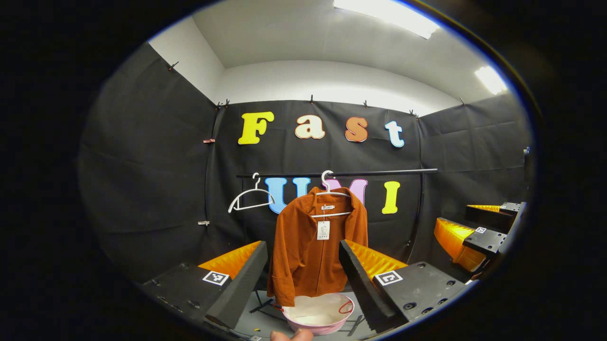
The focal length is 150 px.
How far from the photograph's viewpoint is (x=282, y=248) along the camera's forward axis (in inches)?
19.11

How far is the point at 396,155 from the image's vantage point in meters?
1.024

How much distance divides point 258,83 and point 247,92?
213mm

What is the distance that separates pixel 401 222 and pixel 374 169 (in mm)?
571

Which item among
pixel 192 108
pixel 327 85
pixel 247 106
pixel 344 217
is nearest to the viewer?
pixel 344 217

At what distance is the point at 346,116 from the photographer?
3.789 ft

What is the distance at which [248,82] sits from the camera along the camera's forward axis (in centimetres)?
158.0

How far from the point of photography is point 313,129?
1.163 meters

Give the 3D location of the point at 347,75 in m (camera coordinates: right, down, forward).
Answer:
(0.592, -1.492, 1.544)

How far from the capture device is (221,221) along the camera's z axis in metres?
1.047

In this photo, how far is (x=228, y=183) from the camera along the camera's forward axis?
1.095 m

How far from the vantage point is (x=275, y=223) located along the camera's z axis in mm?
1074

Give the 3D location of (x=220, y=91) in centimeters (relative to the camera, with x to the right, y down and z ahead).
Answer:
(-113.7, -129.2, 157.2)

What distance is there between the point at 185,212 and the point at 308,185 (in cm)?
94.5

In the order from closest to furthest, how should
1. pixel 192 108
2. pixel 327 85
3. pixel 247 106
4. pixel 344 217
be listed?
pixel 344 217
pixel 192 108
pixel 247 106
pixel 327 85

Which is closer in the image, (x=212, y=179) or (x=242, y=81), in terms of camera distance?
(x=212, y=179)

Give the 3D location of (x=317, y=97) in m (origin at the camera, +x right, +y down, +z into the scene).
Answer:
(0.141, -0.824, 1.272)

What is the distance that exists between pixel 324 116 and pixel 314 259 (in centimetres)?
115.4

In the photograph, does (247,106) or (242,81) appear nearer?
(247,106)

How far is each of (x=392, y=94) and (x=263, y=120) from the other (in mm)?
1547

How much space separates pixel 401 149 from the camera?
3.344 feet

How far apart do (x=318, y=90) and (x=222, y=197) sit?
1.644m
